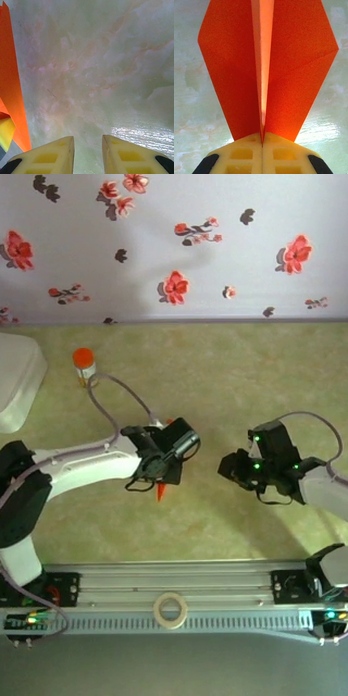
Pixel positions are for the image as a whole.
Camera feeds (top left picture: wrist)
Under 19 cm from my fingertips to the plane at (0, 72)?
Yes
